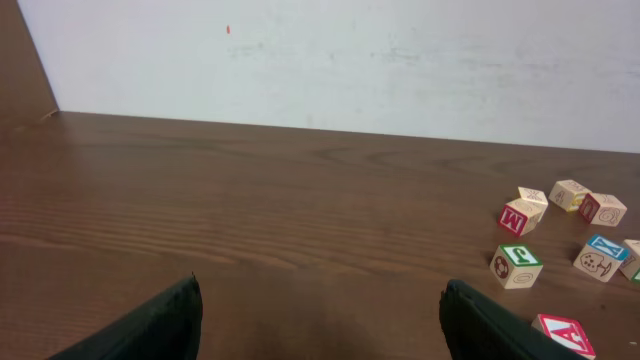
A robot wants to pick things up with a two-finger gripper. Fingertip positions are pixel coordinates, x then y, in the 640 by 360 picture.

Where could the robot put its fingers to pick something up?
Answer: [[499, 207], [548, 228]]

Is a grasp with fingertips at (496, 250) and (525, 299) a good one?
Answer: Yes

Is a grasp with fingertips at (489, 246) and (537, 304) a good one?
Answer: Yes

